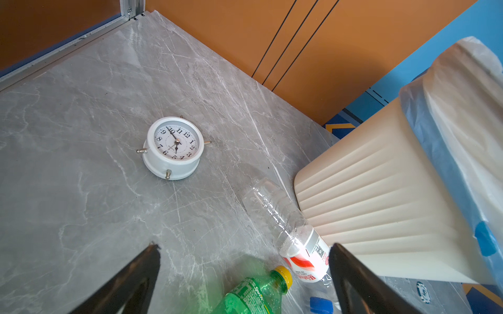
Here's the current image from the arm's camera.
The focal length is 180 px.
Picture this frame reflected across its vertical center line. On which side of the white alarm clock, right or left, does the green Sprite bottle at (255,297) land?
left
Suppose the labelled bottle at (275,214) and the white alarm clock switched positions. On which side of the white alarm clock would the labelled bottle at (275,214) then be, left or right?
left
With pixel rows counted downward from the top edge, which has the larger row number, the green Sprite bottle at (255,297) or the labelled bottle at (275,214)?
the green Sprite bottle
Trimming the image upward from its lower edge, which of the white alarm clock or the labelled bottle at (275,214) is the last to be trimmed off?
the white alarm clock
